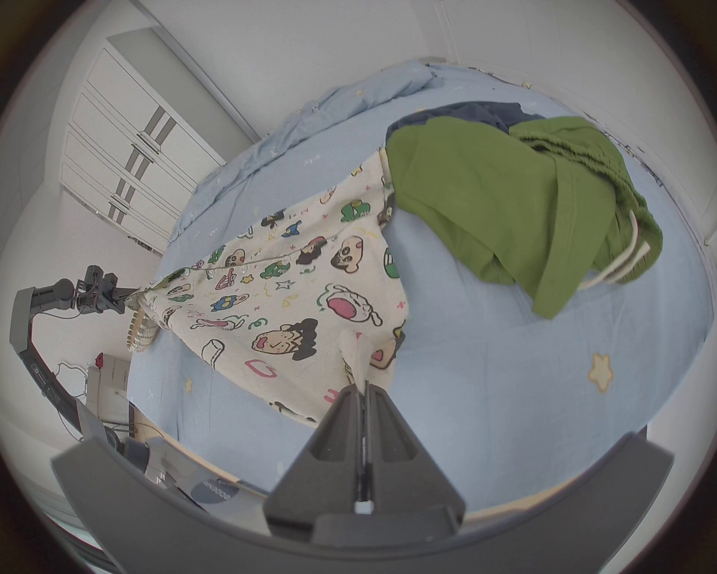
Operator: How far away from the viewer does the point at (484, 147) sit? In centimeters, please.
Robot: 14.7 centimeters
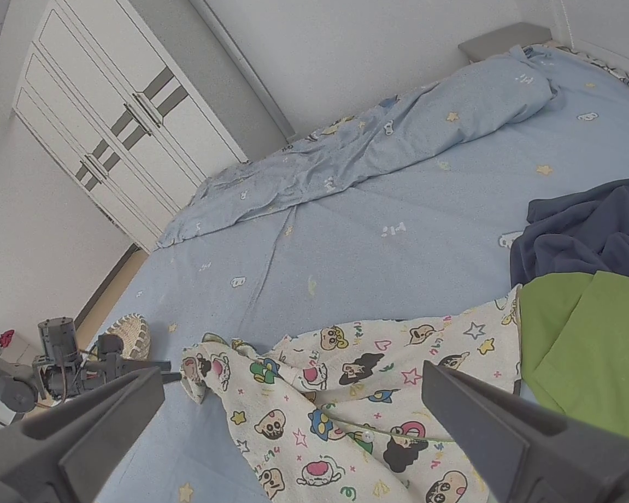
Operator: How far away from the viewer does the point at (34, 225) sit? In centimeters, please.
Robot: 218.6 centimeters
